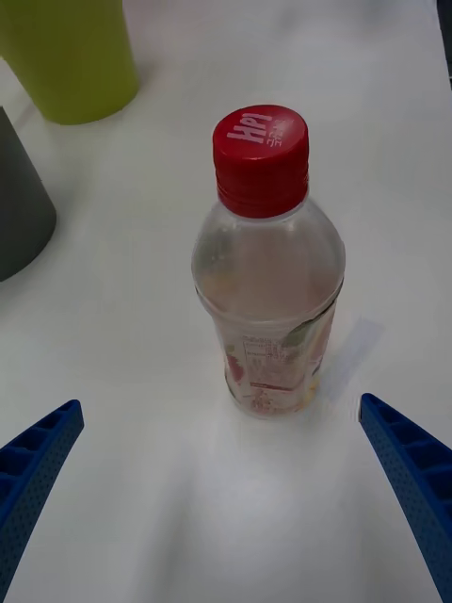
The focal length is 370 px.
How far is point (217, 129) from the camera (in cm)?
11.8
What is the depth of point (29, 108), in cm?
56.2
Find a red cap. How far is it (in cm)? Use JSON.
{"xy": [259, 160], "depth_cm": 10.8}
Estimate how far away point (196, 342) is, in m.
0.313
